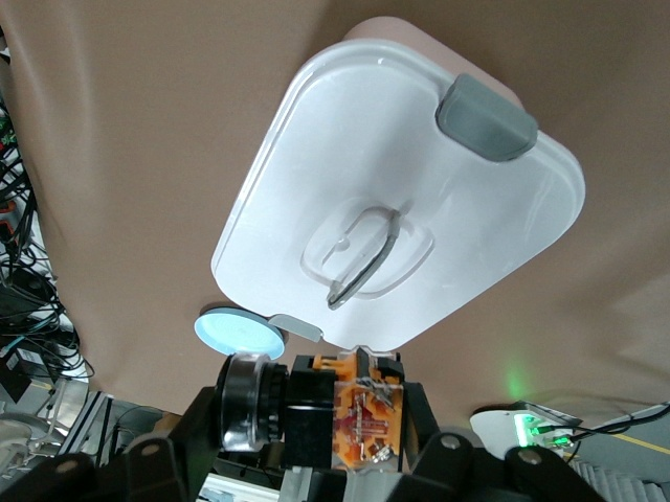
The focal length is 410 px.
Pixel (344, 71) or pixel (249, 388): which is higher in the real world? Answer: pixel (249, 388)
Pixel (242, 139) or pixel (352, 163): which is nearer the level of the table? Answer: pixel (242, 139)
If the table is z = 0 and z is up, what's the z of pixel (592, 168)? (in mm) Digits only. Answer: 0
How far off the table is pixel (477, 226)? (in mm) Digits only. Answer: 154
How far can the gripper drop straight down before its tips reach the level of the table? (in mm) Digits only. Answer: 335
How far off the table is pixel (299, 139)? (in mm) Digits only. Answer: 153
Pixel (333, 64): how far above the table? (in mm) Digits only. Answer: 149
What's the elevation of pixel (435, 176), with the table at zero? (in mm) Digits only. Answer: 154
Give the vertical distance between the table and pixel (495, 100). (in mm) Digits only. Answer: 149
